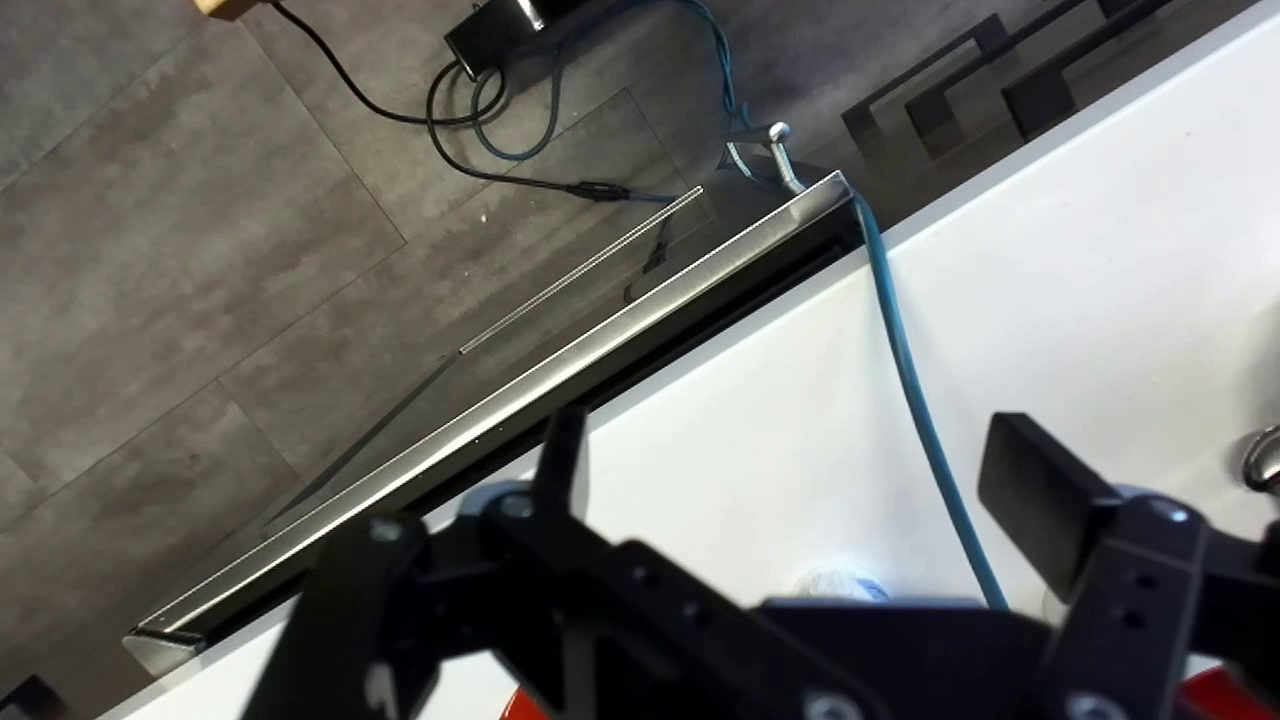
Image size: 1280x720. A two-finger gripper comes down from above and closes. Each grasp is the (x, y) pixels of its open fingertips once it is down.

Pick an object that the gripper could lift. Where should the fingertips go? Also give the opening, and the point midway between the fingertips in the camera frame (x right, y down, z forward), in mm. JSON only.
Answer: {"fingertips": [[882, 416], [940, 400]], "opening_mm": 30, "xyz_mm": [140, 24, 387]}

